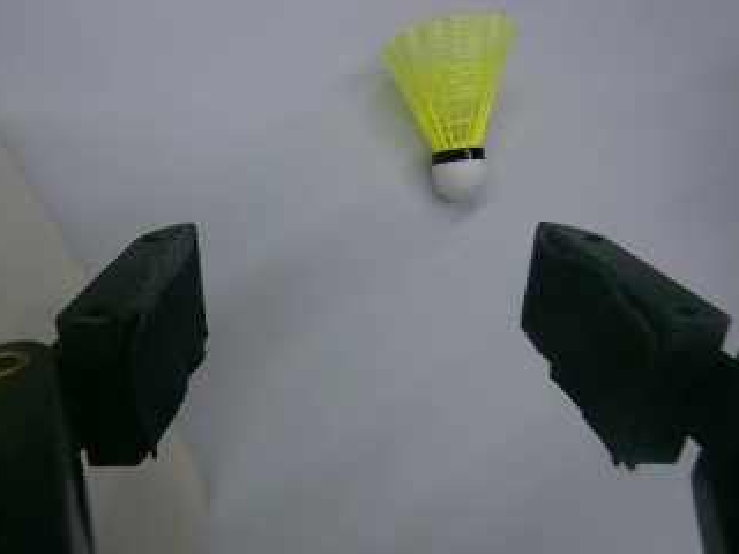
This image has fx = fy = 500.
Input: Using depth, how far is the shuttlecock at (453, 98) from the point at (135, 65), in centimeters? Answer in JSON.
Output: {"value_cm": 16.6}
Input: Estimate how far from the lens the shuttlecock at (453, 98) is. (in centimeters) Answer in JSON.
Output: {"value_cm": 23.8}
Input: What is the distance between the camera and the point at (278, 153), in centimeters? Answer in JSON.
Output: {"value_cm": 25.6}
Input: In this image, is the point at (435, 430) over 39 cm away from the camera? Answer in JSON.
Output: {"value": false}
